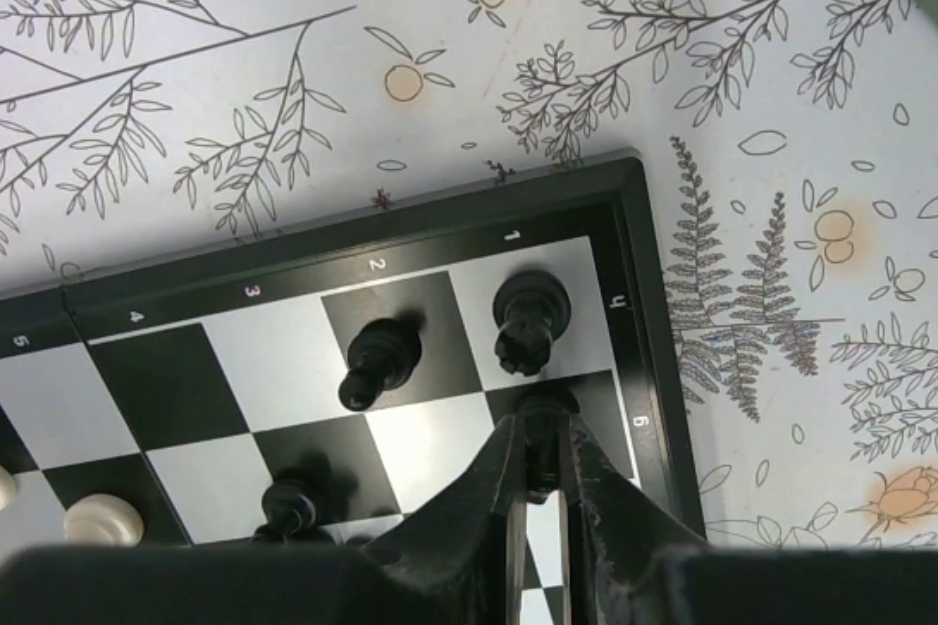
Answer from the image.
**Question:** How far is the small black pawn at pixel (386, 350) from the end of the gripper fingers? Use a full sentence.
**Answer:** The small black pawn at pixel (386, 350) sits 1.6 in from the gripper's fingertips.

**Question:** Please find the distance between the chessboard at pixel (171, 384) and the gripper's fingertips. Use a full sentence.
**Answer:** The Euclidean distance from the gripper fingertips to the chessboard is 3.8 in.

